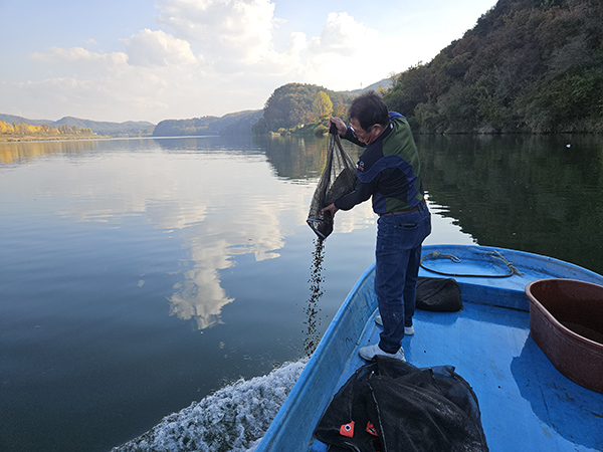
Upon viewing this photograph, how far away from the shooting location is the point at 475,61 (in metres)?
52.9

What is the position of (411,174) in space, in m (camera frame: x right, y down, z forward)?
(0.90, -0.43, 2.85)

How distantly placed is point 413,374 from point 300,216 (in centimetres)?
892

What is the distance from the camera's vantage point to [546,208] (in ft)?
36.7

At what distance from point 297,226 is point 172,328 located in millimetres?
5599

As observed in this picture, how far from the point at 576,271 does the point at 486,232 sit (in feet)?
17.6

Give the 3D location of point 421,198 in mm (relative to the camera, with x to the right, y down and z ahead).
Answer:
(1063, -245, 3070)

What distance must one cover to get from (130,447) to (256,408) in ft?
3.96

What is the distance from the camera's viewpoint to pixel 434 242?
878 centimetres

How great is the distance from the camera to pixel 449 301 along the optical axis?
4.05 metres

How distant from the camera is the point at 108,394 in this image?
3879 millimetres

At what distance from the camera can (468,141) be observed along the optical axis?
1542 inches

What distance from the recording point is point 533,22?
150 feet

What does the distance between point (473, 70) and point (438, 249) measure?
189 feet

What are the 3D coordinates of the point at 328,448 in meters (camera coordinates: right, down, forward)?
(0.17, 1.43, 2.22)

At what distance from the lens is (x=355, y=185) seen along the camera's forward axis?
373 centimetres

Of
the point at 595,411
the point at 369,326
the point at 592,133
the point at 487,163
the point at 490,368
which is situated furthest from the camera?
the point at 592,133

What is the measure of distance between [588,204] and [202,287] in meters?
12.3

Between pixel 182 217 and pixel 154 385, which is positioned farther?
pixel 182 217

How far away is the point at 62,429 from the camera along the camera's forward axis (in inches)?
136

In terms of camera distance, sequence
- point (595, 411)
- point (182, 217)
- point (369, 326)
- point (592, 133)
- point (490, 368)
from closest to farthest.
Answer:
point (595, 411) → point (490, 368) → point (369, 326) → point (182, 217) → point (592, 133)

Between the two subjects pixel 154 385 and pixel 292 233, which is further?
pixel 292 233

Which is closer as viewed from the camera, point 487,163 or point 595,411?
point 595,411
